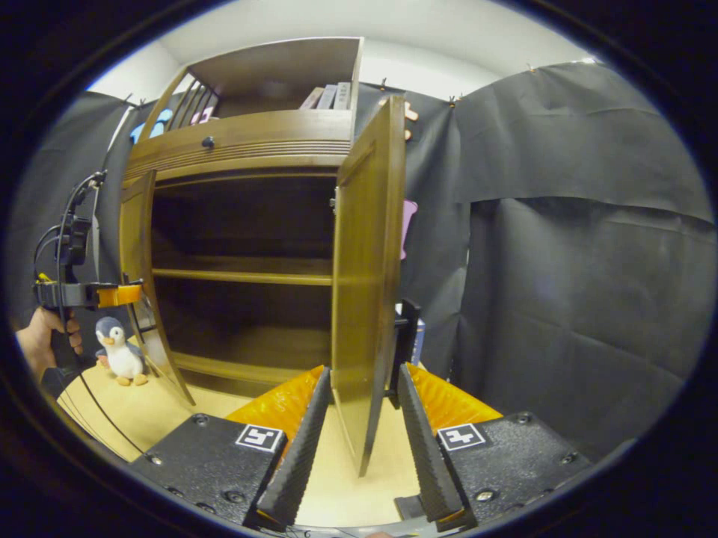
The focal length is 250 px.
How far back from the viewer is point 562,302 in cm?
50.2

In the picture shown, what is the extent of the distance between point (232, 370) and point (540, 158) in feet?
3.757

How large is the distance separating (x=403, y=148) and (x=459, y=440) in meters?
0.177

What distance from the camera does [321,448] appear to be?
387 millimetres

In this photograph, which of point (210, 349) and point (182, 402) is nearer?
point (182, 402)

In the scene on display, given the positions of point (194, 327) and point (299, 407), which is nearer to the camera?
point (299, 407)

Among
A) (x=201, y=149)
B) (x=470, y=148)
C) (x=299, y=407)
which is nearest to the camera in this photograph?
(x=299, y=407)

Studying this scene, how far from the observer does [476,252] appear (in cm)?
101.4

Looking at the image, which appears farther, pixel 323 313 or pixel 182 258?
pixel 323 313

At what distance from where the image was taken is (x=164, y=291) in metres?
0.548

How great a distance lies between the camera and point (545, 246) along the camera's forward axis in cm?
56.9

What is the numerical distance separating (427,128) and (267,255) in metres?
1.064

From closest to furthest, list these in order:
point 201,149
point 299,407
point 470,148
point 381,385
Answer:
point 299,407, point 381,385, point 201,149, point 470,148

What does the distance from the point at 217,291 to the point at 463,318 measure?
111.6 centimetres

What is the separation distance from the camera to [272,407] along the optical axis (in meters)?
0.090

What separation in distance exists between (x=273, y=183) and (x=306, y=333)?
1.820 feet

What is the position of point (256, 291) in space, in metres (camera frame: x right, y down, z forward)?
(-0.353, 0.084, 0.765)

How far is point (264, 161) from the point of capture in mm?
367

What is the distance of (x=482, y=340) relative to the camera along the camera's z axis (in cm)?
91.4

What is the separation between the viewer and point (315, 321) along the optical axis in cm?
81.2

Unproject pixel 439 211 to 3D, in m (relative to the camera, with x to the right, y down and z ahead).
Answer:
(0.394, -0.320, 1.099)

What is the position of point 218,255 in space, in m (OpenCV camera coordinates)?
(-0.437, -0.051, 0.656)

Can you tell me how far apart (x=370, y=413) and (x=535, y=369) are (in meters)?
0.715
